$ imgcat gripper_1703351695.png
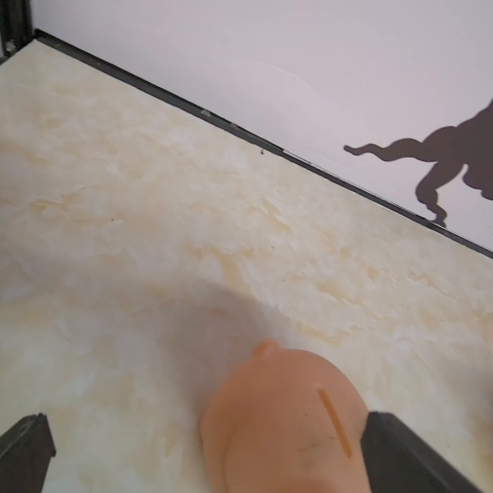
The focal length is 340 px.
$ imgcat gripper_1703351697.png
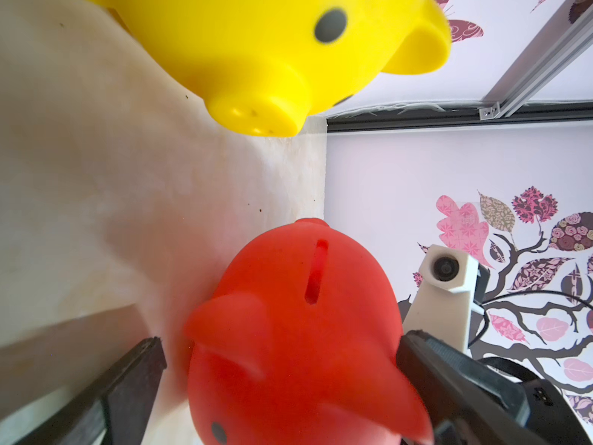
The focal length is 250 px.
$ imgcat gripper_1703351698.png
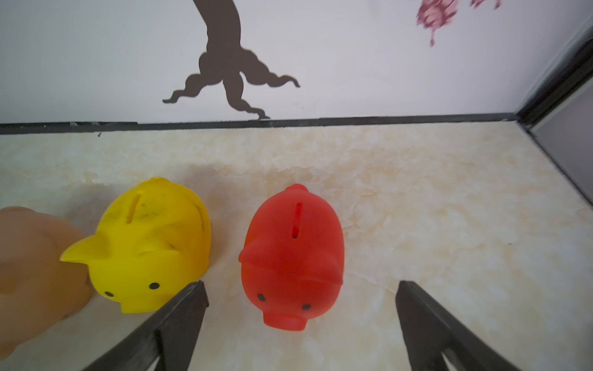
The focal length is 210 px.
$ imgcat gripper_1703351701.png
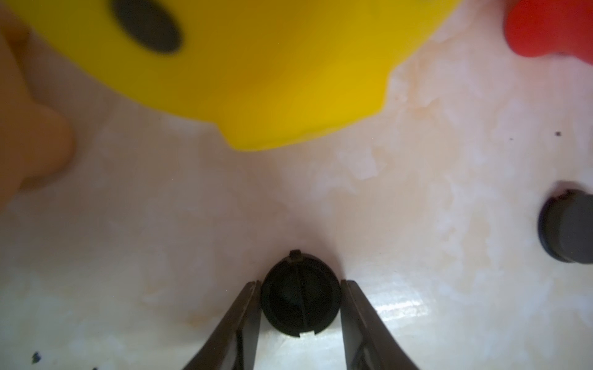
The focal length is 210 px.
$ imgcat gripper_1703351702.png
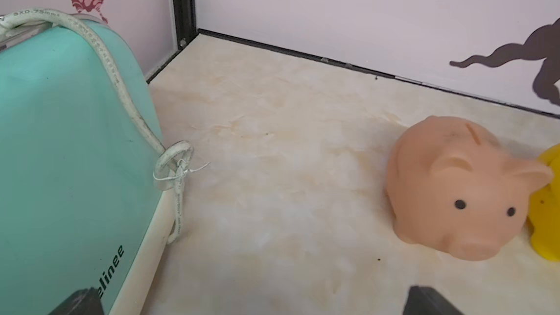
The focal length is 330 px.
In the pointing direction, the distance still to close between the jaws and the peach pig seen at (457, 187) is 5.5 inches.
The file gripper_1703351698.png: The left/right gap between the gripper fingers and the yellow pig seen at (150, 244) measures 4.7 inches to the left.
